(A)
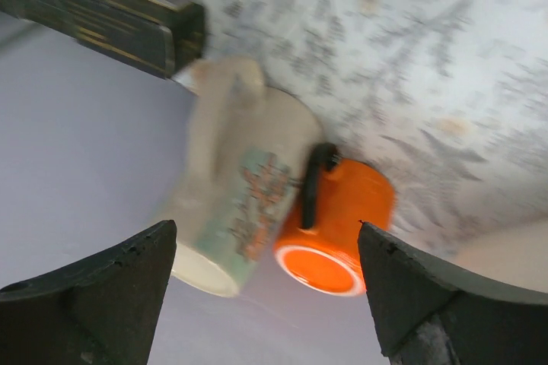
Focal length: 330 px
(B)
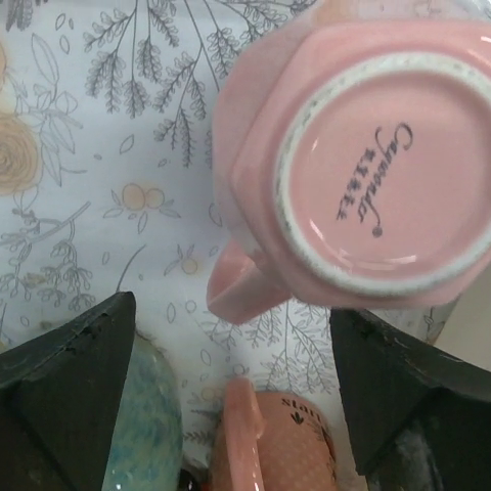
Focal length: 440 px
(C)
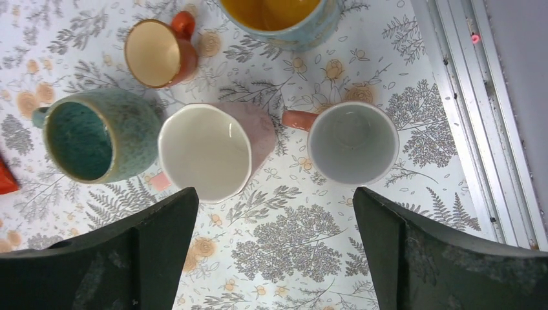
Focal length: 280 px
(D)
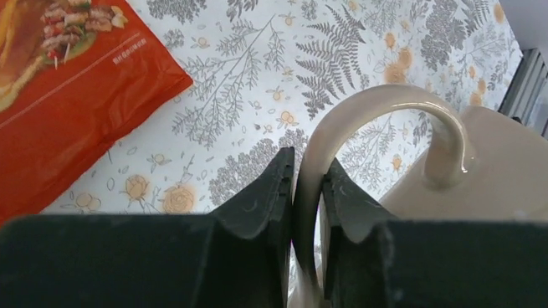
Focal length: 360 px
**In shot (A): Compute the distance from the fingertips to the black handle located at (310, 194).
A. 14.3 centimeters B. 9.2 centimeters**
B

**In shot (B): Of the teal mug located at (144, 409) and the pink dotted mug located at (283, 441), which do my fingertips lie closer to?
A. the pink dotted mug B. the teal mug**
B

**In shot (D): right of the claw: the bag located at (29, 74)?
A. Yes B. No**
B

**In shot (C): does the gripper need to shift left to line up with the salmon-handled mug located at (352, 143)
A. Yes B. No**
B

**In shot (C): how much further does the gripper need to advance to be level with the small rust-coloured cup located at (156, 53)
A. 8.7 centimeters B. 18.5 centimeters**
B

